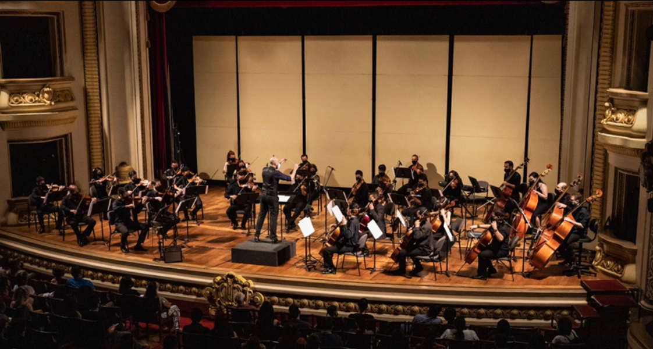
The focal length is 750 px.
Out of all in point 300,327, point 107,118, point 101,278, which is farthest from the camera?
point 107,118

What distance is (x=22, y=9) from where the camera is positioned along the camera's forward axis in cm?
1407

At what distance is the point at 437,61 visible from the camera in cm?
1532

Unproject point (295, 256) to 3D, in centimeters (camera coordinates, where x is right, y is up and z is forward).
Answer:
(-50, -133, 1210)

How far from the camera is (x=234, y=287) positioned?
10.9m

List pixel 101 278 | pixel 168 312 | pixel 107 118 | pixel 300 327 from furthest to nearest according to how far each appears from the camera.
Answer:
pixel 107 118 > pixel 101 278 > pixel 168 312 > pixel 300 327

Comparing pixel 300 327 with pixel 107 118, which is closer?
pixel 300 327

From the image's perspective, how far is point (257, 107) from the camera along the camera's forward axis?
17.0m

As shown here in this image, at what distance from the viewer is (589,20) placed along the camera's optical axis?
1206 centimetres

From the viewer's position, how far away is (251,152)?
56.5 ft

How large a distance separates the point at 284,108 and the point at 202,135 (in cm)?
220

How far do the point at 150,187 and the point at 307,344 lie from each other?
19.7 feet

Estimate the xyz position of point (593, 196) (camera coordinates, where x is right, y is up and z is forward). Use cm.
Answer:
(372, -31, 1038)

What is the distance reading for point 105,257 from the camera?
1219 centimetres

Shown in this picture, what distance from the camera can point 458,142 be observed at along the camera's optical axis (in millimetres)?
15430

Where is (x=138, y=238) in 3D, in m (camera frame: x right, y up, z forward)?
(-3.16, -1.08, 12.59)

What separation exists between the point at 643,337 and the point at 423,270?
3.16 metres

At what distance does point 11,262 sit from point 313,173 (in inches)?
223

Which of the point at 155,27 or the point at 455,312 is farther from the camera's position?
the point at 155,27

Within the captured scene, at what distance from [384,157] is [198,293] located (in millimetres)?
6130

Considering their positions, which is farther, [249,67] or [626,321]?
[249,67]

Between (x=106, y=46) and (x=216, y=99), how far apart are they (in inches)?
116

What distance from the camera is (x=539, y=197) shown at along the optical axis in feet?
39.9
